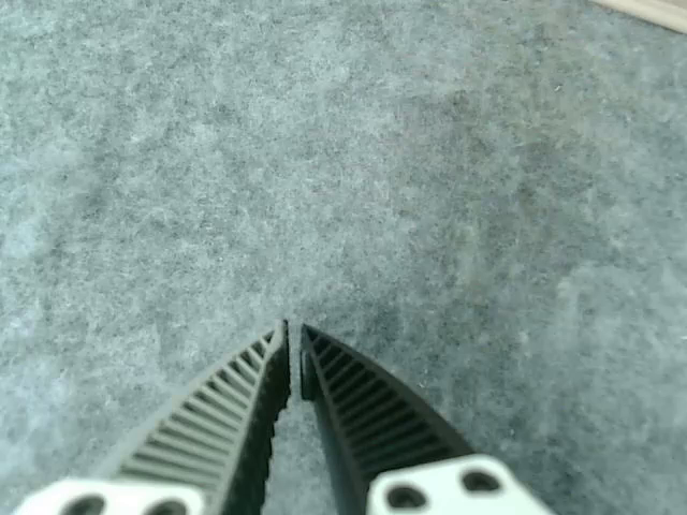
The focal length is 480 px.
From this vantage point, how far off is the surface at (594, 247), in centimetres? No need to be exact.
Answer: 17 centimetres.
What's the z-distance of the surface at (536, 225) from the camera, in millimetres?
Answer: 167 millimetres.
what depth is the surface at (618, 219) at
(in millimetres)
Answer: 168 millimetres.
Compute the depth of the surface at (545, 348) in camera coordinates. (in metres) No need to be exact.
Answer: 0.16 metres.
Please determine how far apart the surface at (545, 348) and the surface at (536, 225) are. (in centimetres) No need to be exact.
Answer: 4 centimetres.
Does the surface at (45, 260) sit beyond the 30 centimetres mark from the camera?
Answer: No.
